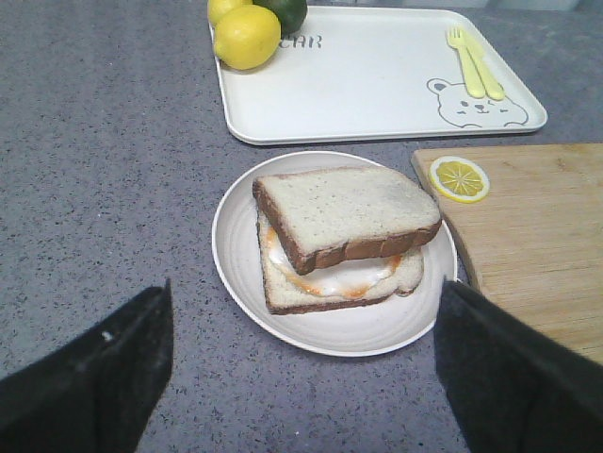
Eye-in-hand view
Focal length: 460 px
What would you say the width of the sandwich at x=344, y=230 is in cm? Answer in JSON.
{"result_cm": 14.3}
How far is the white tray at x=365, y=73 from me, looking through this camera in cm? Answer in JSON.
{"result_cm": 57.5}
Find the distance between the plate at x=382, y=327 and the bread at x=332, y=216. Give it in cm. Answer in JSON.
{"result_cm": 9.2}
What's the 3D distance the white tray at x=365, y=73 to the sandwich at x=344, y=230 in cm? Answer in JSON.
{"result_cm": 30.2}
